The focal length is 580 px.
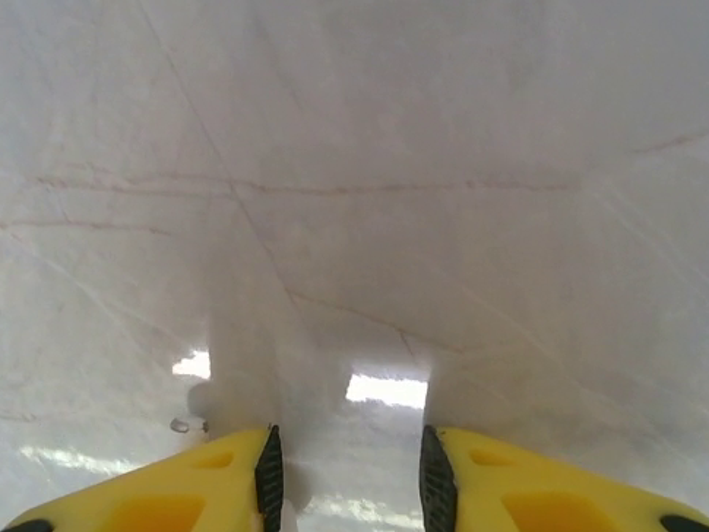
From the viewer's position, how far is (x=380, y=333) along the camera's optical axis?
8.6 cm

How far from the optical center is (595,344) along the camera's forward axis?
0.083 metres

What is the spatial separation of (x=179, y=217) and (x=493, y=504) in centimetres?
5.5

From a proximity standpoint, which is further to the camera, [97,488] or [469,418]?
[469,418]

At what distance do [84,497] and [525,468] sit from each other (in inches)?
2.16

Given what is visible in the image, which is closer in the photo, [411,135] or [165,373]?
[411,135]

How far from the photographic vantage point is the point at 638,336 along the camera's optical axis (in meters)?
0.082

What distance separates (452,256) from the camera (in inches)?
3.14

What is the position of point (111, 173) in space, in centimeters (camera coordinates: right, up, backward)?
(-3.4, 1.3, -8.0)

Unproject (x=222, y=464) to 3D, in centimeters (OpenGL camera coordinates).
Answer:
(-1.8, -2.7, -8.0)

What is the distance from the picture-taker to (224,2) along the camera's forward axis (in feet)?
0.225

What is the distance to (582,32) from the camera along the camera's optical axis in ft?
0.217

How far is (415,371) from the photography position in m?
0.088

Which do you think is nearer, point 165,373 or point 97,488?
point 97,488

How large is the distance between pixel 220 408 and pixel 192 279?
2.4 cm

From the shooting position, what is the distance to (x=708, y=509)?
0.308ft

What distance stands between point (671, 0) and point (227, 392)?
0.081 metres

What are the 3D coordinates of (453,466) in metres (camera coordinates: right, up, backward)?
(0.013, -0.026, -0.076)

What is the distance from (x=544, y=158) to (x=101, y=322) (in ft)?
0.231

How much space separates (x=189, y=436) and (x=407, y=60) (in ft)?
0.232

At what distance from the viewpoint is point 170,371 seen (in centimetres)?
9.3
